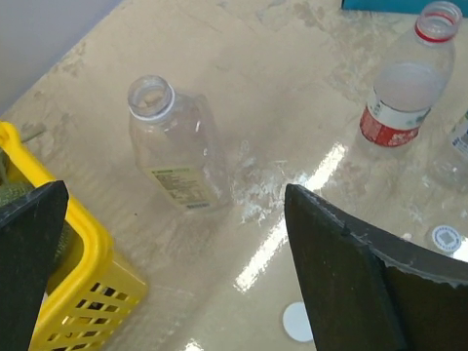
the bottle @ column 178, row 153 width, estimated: 8.5 centimetres
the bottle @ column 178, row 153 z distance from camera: 34.5 centimetres
